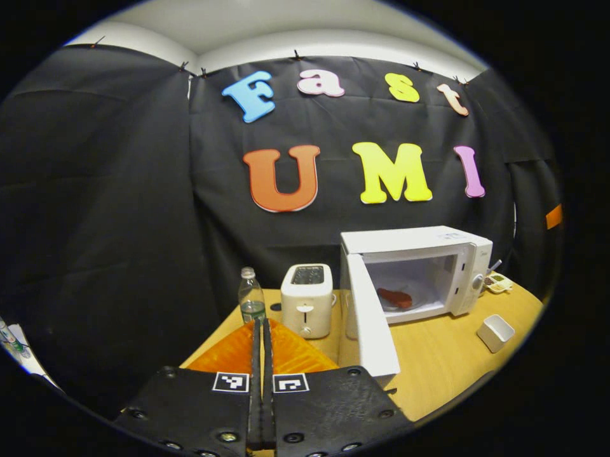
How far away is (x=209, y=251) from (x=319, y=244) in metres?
0.437

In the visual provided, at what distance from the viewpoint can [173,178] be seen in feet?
1.945

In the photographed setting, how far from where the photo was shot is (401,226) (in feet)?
2.558

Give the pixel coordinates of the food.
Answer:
(394, 298)

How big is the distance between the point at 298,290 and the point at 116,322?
60.8 cm

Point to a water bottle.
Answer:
(251,297)

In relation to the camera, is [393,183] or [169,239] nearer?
[169,239]

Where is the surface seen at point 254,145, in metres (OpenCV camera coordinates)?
(-0.190, -0.380, 0.733)

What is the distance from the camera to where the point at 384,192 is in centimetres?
77.2

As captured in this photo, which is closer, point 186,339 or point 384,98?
point 186,339

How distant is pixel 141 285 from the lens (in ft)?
1.557

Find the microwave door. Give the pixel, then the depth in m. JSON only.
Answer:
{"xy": [372, 323], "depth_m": 0.164}

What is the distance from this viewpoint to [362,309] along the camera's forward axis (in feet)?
0.633

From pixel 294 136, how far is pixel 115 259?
82.1cm

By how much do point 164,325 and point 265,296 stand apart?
16.15 inches

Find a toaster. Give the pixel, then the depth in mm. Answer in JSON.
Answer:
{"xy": [307, 300], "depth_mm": 395}

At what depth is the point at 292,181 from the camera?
2.460 ft

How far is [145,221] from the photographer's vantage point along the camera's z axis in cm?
50.5

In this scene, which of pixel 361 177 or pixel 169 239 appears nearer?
pixel 169 239

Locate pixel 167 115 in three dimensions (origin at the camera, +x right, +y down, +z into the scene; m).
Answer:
(-0.503, -0.514, 0.533)

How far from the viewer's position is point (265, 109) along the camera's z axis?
72.8 centimetres
